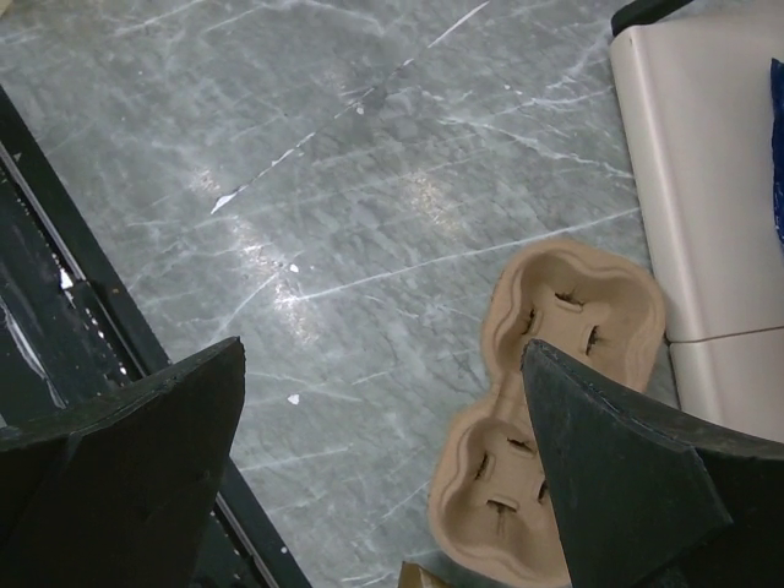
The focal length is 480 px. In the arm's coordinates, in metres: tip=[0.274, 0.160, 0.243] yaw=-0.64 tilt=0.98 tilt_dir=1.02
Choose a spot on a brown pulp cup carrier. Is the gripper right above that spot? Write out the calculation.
Brown pulp cup carrier: pixel (565, 293)
Spot straight below the gripper: (435, 343)
Error right in the image ≈ 0.093 m
Error up in the image ≈ 0.036 m
Image right, in the arm's axes = (cos(yaw), sin(yaw)) = (cos(-0.64), sin(-0.64)) = (0.802, -0.597)
Image up, in the arm's axes = (-sin(yaw), cos(yaw)) = (0.597, 0.802)
Move = error right × image right + error up × image up = 0.093 × (0.802, -0.597) + 0.036 × (0.597, 0.802) = (0.096, -0.027) m
New position = tip + move = (0.274, 0.160) + (0.096, -0.027) = (0.370, 0.133) m
Distance to move = √(0.096² + (-0.027)²) = 0.100 m
Lined up (within 0.02 m)? 0.100 ≥ 0.02, so no
